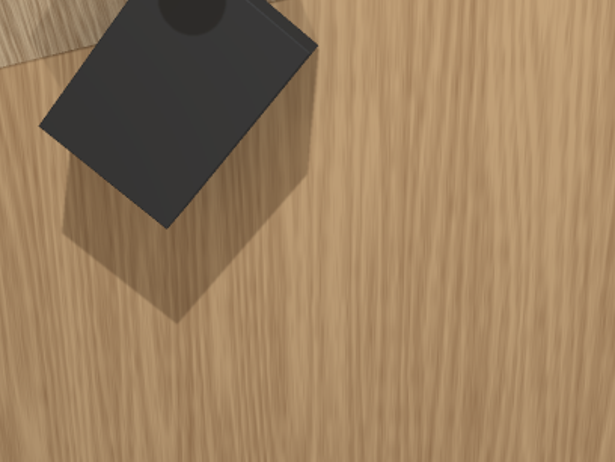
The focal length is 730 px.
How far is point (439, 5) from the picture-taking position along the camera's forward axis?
394 millimetres

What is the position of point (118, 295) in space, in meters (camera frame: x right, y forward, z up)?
(-0.121, 0.471, -0.041)

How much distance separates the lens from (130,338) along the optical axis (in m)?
0.481

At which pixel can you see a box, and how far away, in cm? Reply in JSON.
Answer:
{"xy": [177, 80], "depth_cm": 37.2}

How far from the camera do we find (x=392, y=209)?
0.435m

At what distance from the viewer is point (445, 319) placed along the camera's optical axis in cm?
45.4

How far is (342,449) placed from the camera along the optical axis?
1.613ft

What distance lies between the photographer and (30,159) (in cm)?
44.6

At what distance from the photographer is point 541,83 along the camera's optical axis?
1.321 feet

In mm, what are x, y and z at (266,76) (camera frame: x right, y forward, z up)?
(-21, 367, 78)

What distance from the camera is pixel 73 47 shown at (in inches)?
16.54
